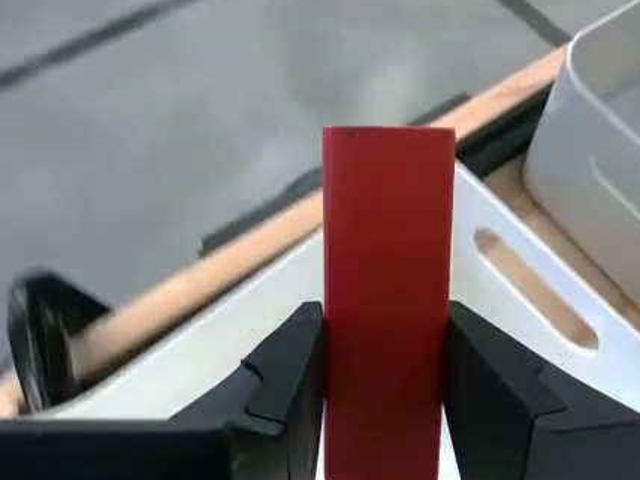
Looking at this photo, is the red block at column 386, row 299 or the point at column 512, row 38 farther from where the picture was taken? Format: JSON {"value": "point at column 512, row 38"}
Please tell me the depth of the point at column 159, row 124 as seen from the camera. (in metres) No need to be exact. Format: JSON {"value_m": 1.38}
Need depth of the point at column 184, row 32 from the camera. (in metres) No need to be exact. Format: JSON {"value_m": 1.53}
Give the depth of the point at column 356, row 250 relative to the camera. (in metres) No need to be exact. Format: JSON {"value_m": 0.11}
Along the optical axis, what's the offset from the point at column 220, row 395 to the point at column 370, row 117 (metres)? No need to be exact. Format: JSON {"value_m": 1.27}
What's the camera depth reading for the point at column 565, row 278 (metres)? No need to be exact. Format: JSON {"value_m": 0.15}
